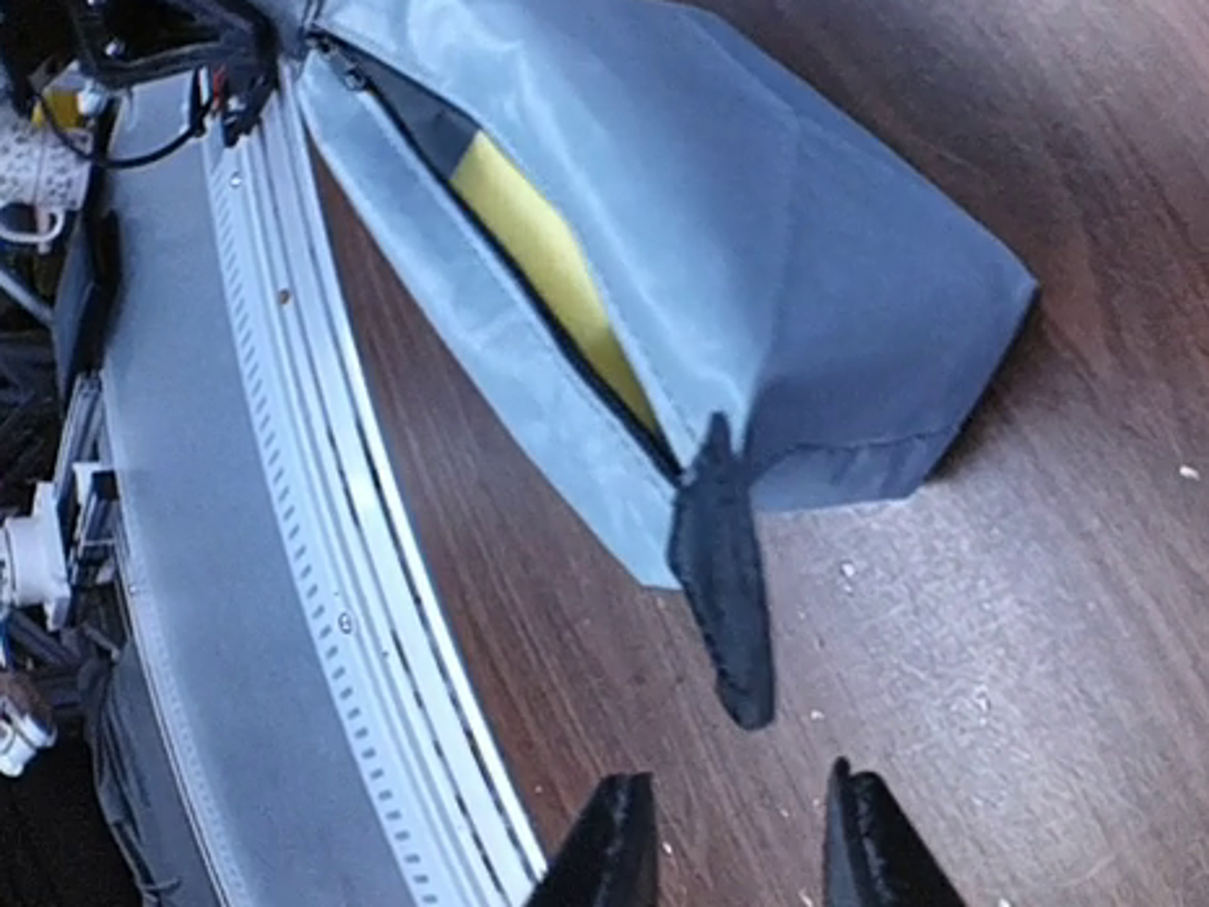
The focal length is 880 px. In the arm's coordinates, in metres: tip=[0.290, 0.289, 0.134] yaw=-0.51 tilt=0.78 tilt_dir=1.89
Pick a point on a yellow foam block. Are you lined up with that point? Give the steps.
Yellow foam block: at (495, 188)
Going straight down, the gripper lands at: (1046, 605)
Offset right in the image ≈ -0.080 m
Offset up in the image ≈ 0.092 m
Image right, in the arm's axes = (cos(yaw), sin(yaw)) = (cos(-0.51), sin(-0.51)) = (0.873, -0.488)
Image up, in the arm's axes = (-sin(yaw), cos(yaw)) = (0.488, 0.873)
Move = offset right × image right + offset up × image up = -0.080 × (0.873, -0.488) + 0.092 × (0.488, 0.873) = (-0.025, 0.119) m
Goal = tip + move = (0.290, 0.289) + (-0.025, 0.119) = (0.265, 0.408) m
Distance to move = √((-0.025)² + 0.119²) = 0.122 m
Lined up (within 0.02 m)? 0.122 ≥ 0.02, so no
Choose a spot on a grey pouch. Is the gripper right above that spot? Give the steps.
Grey pouch: at (812, 313)
Going straight down, the gripper lands at: (1046, 605)
Offset right in the image ≈ -0.014 m
Offset up in the image ≈ 0.061 m
Image right, in the arm's axes = (cos(yaw), sin(yaw)) = (cos(-0.51), sin(-0.51)) = (0.873, -0.488)
Image up, in the arm's axes = (-sin(yaw), cos(yaw)) = (0.488, 0.873)
Move = offset right × image right + offset up × image up = -0.014 × (0.873, -0.488) + 0.061 × (0.488, 0.873) = (0.018, 0.060) m
Goal = tip + move = (0.290, 0.289) + (0.018, 0.060) = (0.308, 0.349) m
Distance to move = √(0.018² + 0.060²) = 0.063 m
Lined up (within 0.02 m)? 0.063 ≥ 0.02, so no
